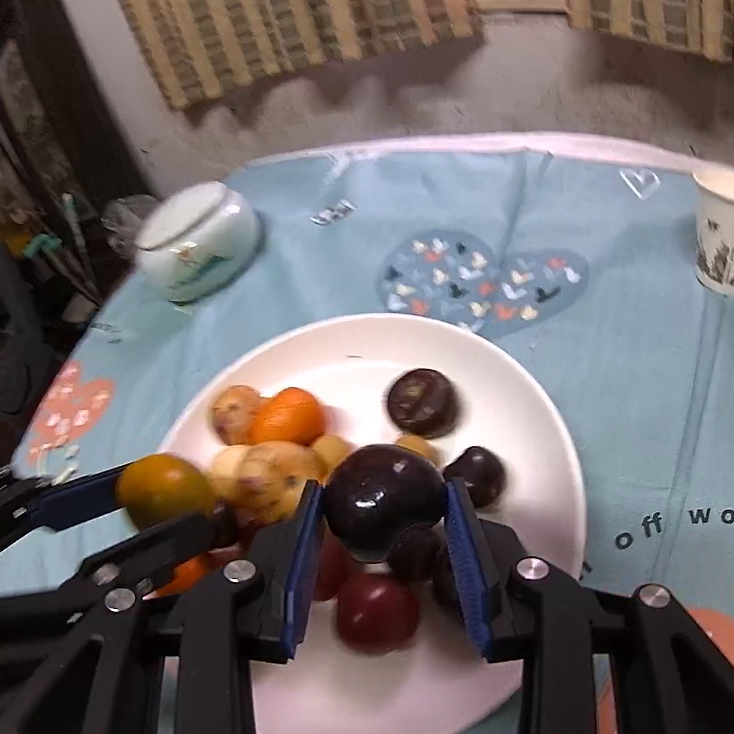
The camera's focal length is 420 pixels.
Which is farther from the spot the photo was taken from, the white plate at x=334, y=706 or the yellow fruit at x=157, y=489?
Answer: the white plate
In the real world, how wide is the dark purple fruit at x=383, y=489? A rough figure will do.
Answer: 3cm
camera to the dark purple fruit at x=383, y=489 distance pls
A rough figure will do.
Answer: 11cm
